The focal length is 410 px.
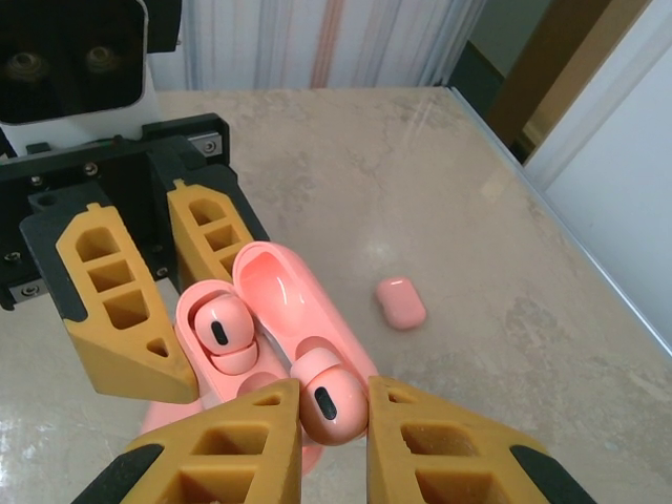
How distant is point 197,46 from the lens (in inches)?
25.23

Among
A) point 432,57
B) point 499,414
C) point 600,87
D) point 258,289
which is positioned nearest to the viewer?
point 258,289

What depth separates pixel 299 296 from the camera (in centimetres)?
11.4

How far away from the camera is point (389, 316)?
0.443 metres

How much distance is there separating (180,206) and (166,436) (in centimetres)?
9.3

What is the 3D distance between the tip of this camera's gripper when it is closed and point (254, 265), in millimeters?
46

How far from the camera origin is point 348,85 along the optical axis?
80.1 cm

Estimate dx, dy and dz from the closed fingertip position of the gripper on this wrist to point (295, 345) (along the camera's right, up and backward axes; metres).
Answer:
(-0.011, 0.007, -0.019)

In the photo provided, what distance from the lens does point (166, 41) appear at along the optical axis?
131 mm

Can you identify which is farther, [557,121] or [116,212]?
[557,121]

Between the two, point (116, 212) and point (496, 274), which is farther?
point (496, 274)

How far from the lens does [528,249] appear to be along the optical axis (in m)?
0.574

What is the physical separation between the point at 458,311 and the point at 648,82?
1.413 ft

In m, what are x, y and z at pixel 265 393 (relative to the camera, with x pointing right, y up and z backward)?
(-0.014, -0.029, -0.083)

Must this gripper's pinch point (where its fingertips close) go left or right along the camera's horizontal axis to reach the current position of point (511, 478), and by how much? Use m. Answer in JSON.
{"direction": "right", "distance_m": 0.024}

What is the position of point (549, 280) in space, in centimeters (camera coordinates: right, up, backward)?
(28.7, -4.2, -54.6)

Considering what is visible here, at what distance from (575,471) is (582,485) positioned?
1.2cm

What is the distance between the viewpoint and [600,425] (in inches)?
16.99

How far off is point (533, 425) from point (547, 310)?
0.508ft

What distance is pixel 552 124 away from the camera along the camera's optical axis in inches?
28.05

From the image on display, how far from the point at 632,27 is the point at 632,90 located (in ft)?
0.277

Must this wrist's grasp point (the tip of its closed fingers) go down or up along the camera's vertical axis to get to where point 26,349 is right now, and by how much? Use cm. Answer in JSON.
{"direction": "down", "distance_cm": 5.3}

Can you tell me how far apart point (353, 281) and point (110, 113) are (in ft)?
1.152

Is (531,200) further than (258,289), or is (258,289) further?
(531,200)

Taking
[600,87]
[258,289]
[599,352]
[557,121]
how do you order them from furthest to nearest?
[557,121]
[600,87]
[599,352]
[258,289]

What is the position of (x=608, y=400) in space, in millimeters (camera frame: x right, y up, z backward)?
(304, -167, -453)

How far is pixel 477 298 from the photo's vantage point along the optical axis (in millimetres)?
500
